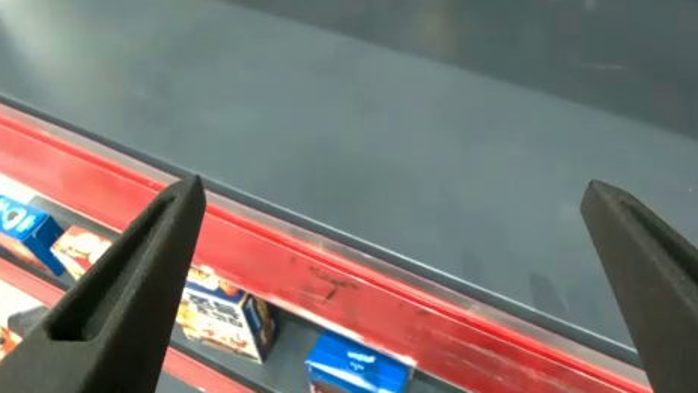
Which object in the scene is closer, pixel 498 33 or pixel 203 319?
pixel 498 33

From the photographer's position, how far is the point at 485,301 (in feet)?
0.64

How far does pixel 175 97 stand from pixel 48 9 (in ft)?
0.40

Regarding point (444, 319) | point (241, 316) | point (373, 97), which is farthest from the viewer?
point (241, 316)

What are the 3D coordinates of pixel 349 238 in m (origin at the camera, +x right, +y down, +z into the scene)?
(0.000, 0.018, 0.213)

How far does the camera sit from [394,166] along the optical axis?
23.4cm

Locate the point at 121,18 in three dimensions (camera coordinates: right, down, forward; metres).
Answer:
(-0.137, -0.107, 0.302)

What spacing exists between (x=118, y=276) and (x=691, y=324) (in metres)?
0.10

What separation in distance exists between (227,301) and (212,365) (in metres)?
0.14

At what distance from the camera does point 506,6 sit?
30.4cm

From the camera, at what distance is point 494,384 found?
0.651ft

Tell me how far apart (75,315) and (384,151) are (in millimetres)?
175

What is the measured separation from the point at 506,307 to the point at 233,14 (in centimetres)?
23.3

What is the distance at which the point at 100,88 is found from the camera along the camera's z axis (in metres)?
0.27

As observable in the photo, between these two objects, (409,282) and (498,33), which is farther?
(498,33)

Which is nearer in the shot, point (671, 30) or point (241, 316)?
point (671, 30)

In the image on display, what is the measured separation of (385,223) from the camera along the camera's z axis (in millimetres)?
216

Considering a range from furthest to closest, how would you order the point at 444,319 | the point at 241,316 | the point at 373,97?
the point at 241,316, the point at 373,97, the point at 444,319

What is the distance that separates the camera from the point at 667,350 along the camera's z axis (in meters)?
0.09

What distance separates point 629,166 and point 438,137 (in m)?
0.09

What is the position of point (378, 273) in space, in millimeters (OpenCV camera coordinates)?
(12, 32, 204)

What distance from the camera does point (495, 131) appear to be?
24.5cm

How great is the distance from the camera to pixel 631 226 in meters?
0.10
